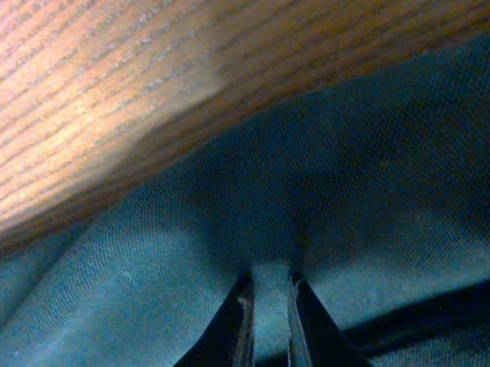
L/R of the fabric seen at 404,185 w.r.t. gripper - Right
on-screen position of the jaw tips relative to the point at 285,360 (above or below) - Above
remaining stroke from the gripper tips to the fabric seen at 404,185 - 1.0 centimetres
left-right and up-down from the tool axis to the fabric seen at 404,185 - Right: 3.7 centimetres, up: 3.3 centimetres
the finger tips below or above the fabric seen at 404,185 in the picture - Below
